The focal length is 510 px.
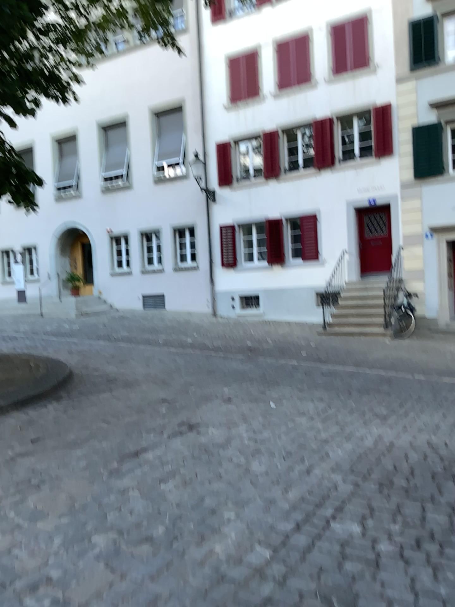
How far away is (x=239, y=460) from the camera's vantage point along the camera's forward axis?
3.86 meters

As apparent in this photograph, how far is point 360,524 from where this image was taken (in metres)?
2.84

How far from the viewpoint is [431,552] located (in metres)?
2.54

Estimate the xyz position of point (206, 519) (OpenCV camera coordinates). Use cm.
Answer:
(-11, 125, 285)

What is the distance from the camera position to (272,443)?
4293mm

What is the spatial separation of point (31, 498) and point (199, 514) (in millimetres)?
1063

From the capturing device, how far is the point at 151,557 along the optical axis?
244 cm

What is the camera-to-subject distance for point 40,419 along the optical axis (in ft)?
15.6

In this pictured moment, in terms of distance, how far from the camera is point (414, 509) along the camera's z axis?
120 inches

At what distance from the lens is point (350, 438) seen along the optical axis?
4.47 m

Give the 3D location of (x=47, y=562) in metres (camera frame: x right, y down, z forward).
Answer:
(-0.85, 1.25, 2.39)

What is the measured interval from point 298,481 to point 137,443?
1.42 m

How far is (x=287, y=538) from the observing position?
8.73ft

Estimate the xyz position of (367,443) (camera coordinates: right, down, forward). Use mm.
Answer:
(1211, 1259, 4344)
